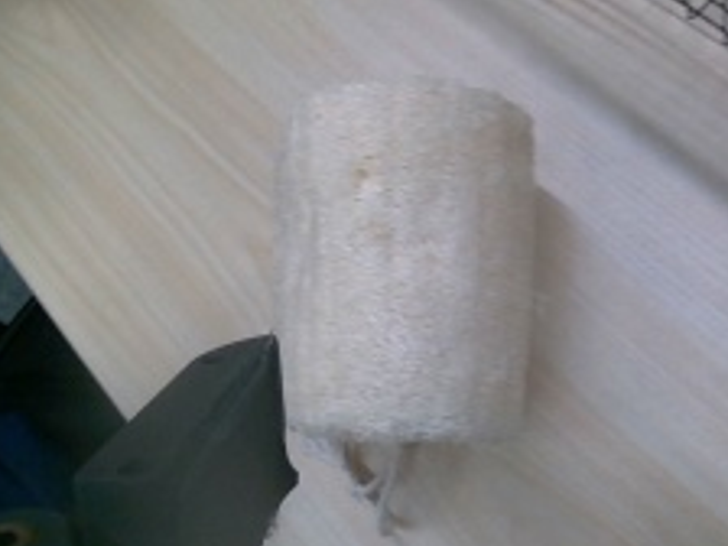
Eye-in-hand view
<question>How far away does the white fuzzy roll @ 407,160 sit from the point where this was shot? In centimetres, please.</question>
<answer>Approx. 15.1 centimetres.</answer>
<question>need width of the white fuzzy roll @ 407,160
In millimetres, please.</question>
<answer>Approx. 58 millimetres.</answer>
